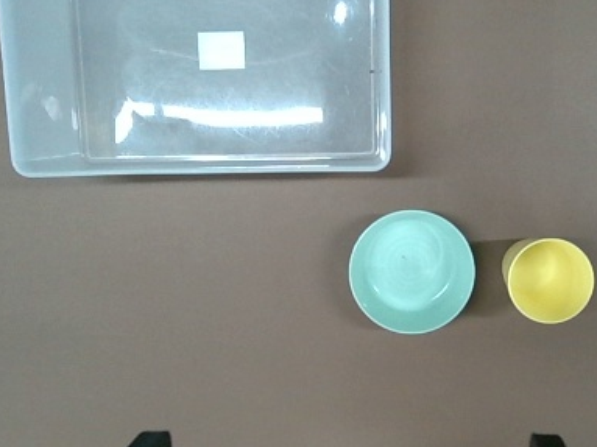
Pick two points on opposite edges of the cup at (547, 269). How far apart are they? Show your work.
True size: about 7.8 cm
Edge pixels: (547, 239), (547, 323)
Size in pixels = 323 - 239 = 84 px
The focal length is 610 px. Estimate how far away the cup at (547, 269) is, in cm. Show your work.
Depth = focal length * true size / size in pixels = 610 * 7.8 / 84 = 56.6 cm
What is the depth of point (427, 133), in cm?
60.1
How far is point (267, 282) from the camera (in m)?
0.62
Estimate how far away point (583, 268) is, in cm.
54.7
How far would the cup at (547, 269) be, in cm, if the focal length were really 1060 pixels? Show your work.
Depth = focal length * true size / size in pixels = 1060 * 7.8 / 84 = 98.4 cm
